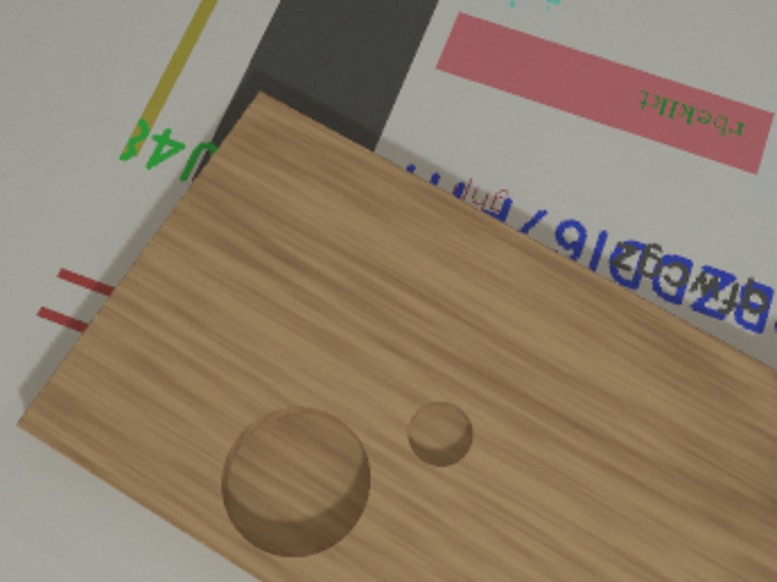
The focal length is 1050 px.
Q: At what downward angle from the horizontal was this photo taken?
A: 72 degrees
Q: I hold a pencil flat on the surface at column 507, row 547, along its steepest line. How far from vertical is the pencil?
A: 90 degrees
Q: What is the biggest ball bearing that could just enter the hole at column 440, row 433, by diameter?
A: 2 centimeters
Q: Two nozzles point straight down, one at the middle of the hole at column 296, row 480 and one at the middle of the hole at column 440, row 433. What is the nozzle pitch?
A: 4 centimeters
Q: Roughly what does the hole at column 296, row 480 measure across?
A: 4 centimeters
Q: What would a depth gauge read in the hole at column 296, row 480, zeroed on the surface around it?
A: 1 centimeter
